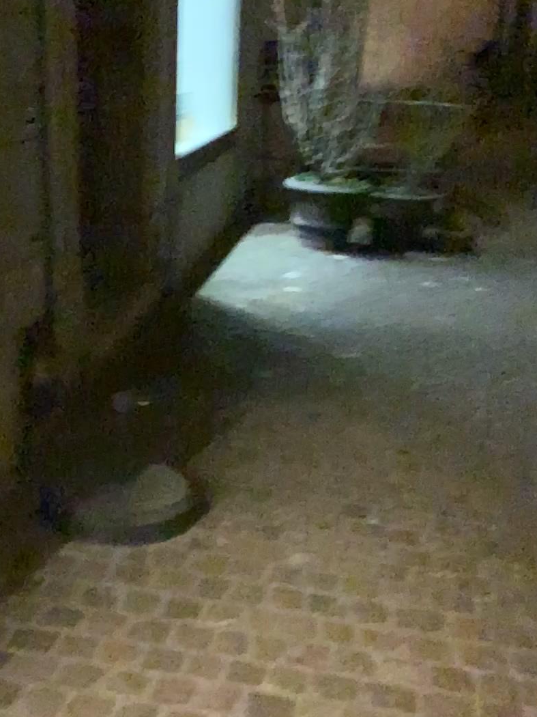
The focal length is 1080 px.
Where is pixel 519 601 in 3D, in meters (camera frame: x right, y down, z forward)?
(0.62, 0.60, 2.73)

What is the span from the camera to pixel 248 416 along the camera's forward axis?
12.5 ft

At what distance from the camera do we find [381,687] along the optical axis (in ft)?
7.57

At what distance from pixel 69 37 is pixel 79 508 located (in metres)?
1.23

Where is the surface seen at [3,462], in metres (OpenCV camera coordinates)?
(-0.73, 0.29, 2.93)

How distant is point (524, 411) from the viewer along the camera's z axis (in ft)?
13.6

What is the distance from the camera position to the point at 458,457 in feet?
12.0

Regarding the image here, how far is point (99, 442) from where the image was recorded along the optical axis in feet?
11.2

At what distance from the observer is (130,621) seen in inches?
96.9

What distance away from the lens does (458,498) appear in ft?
10.9

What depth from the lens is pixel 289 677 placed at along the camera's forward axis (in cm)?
231

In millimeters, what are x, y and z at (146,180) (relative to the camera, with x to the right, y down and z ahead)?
(-560, -809, 4937)

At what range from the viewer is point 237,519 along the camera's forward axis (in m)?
3.03
